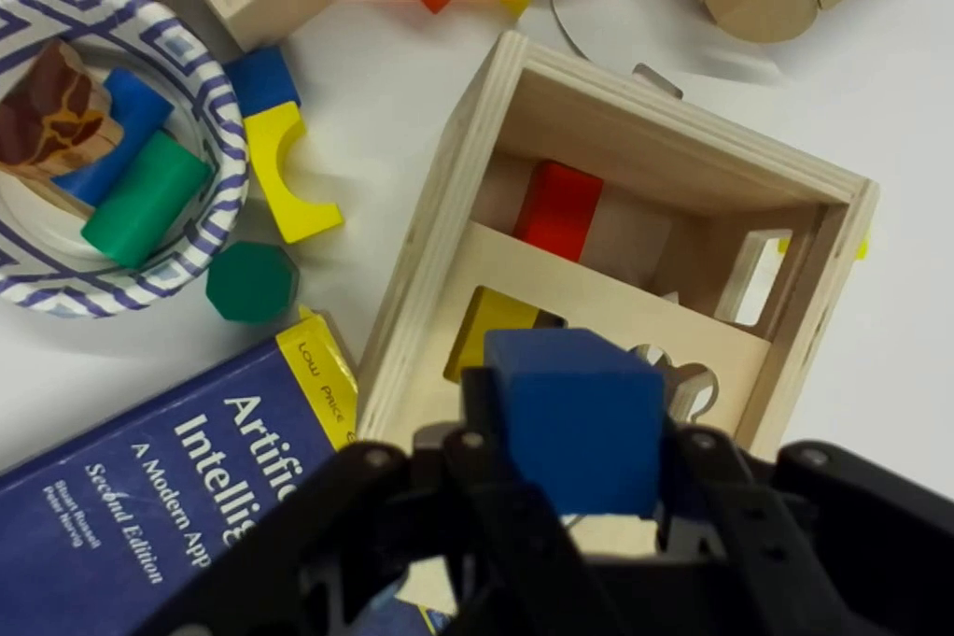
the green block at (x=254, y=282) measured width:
40 millimetres
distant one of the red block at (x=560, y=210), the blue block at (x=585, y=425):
the red block
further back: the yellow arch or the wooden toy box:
the yellow arch
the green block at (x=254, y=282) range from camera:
306 millimetres
